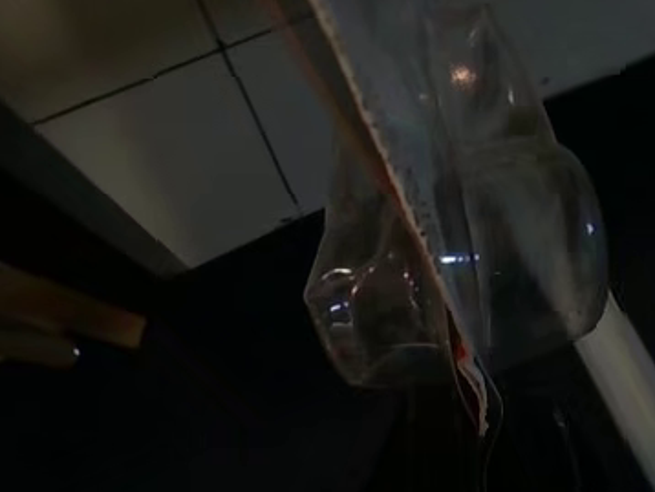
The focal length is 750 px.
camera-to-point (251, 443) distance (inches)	25.0
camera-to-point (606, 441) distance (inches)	25.1
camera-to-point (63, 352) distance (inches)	25.7
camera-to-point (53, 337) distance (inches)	25.7
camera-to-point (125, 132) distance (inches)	27.6
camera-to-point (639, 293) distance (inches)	26.6
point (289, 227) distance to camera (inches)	26.8
